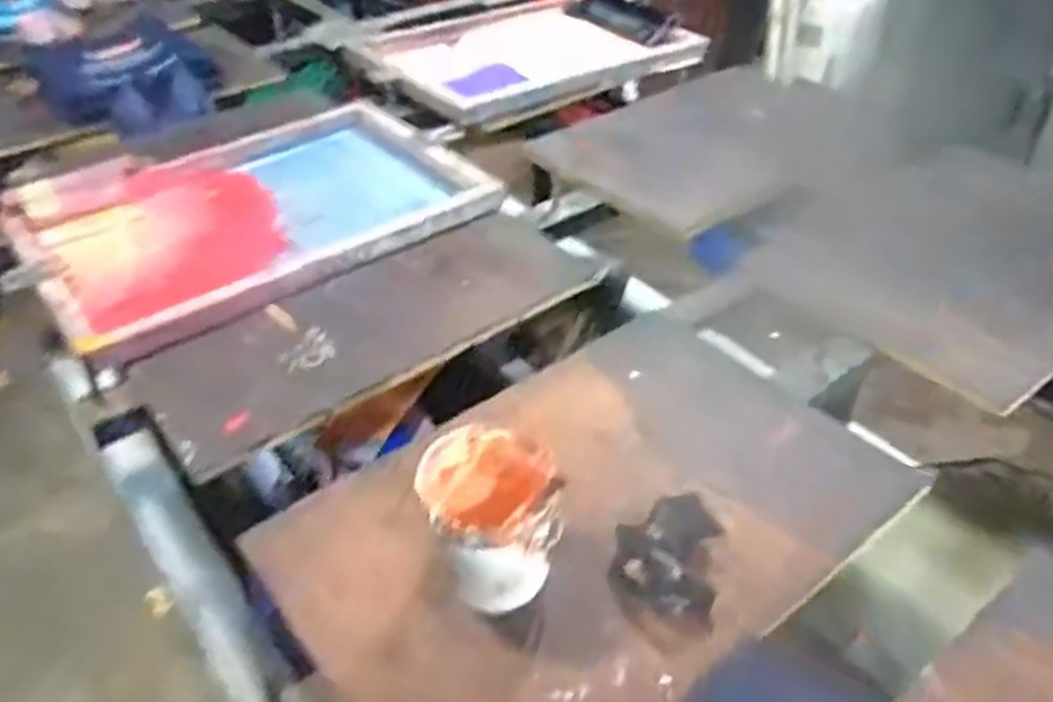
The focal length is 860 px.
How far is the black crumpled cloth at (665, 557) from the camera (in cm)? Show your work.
Edge pixels: (661, 496), (661, 639)
Actual size ≈ 13.4 cm
Apparent size = 639 - 496 = 143 px
Distance = focal length · actual size / apparent size = 860 · 13.4 / 143 = 80.6 cm
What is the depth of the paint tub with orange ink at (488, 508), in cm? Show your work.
Edge pixels: (486, 424), (486, 615)
Actual size ≈ 17.4 cm
Apparent size = 615 - 424 = 191 px
Distance = focal length · actual size / apparent size = 860 · 17.4 / 191 = 78.3 cm
